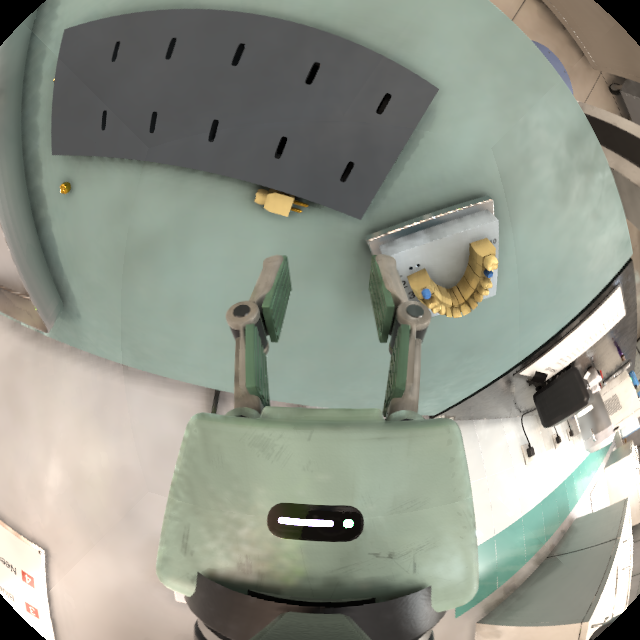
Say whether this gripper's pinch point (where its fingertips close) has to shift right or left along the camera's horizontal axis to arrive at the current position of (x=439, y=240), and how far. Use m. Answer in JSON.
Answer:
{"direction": "right", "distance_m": 0.085}

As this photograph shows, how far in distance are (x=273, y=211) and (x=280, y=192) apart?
0.053 ft

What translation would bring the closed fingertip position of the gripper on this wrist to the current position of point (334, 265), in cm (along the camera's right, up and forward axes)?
(0.8, 3.1, 9.0)

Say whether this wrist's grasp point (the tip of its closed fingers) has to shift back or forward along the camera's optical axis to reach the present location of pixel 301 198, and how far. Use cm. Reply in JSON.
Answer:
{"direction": "forward", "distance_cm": 4.0}

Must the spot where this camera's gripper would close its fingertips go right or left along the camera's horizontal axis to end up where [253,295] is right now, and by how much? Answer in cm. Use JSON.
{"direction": "left", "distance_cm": 3.6}

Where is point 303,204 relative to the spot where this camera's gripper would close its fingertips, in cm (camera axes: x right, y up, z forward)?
(-1.7, 6.6, 3.7)

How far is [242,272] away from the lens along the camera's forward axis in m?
0.227

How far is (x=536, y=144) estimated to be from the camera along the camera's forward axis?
0.119 meters

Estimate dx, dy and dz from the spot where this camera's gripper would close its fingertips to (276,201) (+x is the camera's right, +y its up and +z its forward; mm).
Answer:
(-36, 66, 31)

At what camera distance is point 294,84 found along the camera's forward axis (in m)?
0.099

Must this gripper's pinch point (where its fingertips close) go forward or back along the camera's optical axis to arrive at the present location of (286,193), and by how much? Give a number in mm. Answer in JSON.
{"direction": "forward", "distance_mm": 29}

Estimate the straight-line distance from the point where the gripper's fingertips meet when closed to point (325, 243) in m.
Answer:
0.085

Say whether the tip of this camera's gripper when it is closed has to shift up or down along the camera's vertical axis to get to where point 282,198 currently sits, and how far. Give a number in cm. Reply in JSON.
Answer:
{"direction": "up", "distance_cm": 6.7}

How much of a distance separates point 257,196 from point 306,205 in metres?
0.036

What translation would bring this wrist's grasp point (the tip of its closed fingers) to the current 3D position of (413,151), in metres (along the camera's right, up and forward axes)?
(0.061, 0.102, 0.009)

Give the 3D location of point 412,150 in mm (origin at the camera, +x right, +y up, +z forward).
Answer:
(66, 120, 144)

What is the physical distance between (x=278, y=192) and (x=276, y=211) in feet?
0.051

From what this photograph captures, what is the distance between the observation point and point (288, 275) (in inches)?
5.55

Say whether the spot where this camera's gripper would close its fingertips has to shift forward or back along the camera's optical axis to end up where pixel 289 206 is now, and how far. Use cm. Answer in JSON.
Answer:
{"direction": "forward", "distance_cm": 3.4}

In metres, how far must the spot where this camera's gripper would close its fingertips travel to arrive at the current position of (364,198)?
0.074
